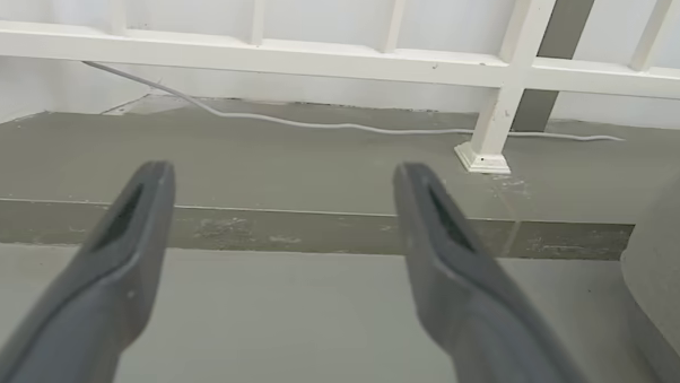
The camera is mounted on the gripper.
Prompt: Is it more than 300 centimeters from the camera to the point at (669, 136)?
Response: No

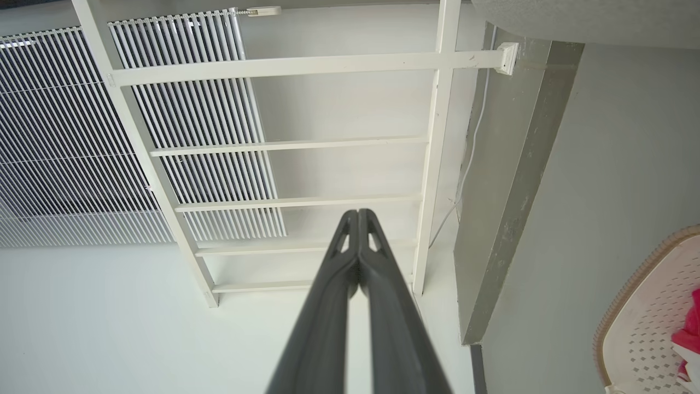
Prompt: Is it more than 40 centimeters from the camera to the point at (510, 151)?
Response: Yes

